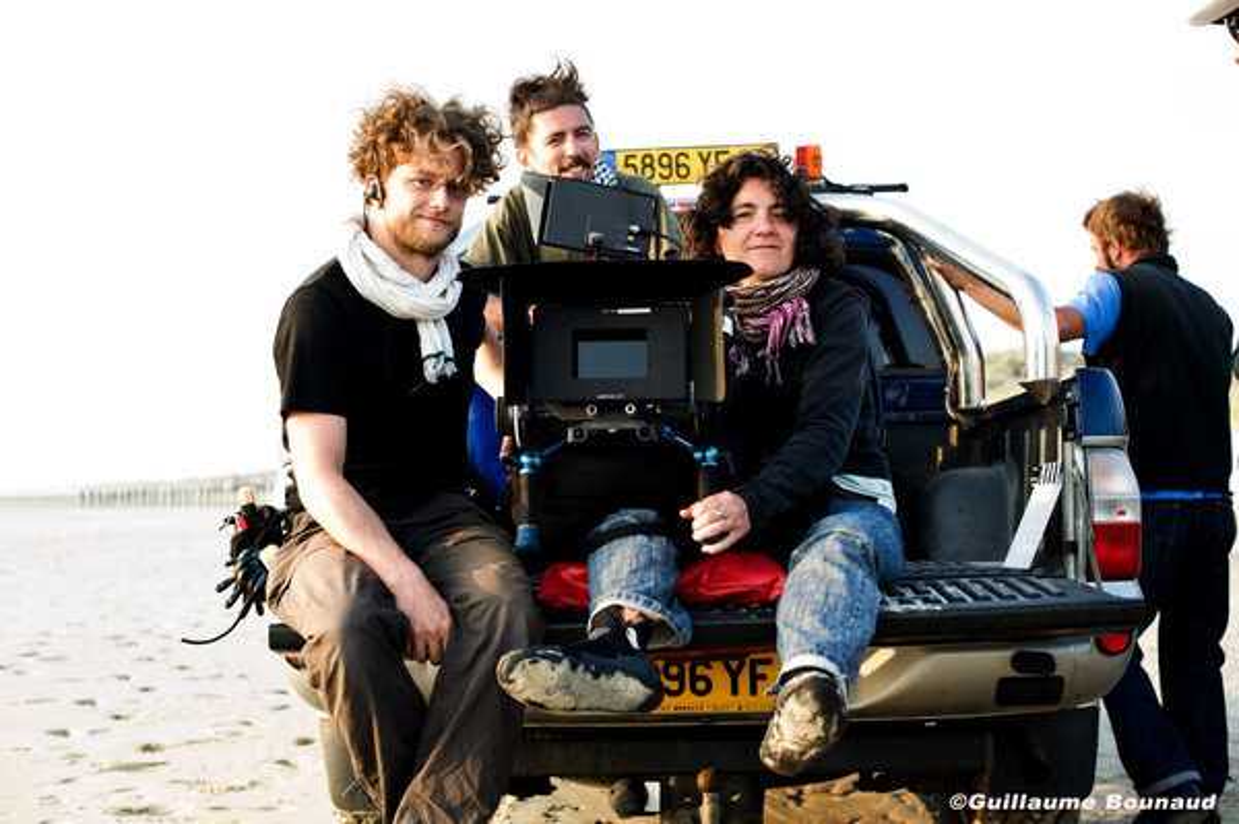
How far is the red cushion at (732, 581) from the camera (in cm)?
332.8
